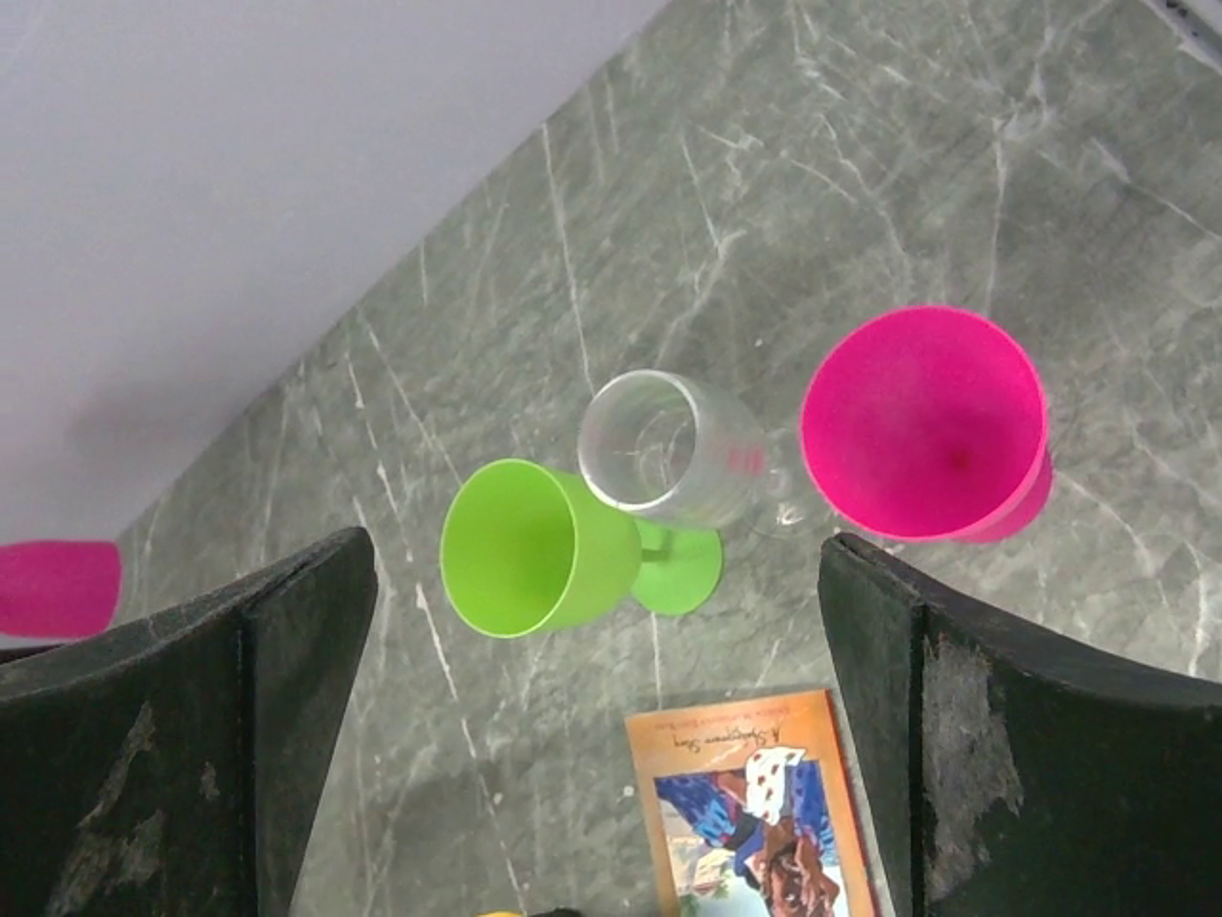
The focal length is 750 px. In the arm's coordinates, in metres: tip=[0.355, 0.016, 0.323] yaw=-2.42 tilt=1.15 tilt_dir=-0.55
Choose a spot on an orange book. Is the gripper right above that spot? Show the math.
Orange book: pixel (745, 784)
Spot straight below the gripper: (929, 569)
Offset right in the picture ≈ -0.107 m
Offset up in the picture ≈ -0.123 m
Picture right, in the arm's axes = (cos(yaw), sin(yaw)) = (cos(-2.42), sin(-2.42)) = (-0.751, -0.661)
Picture up, in the arm's axes = (-sin(yaw), cos(yaw)) = (0.661, -0.751)
Move = offset right * picture right + offset up * picture up = -0.107 * (-0.751, -0.661) + (-0.123) * (0.661, -0.751) = (-0.001, 0.163) m
New position = tip + move = (0.355, 0.016) + (-0.001, 0.163) = (0.354, 0.179) m
Distance to move = sqrt((-0.001)^2 + 0.163^2) = 0.163 m
Lined up (within 0.02 m)? 0.163 >= 0.02, so no
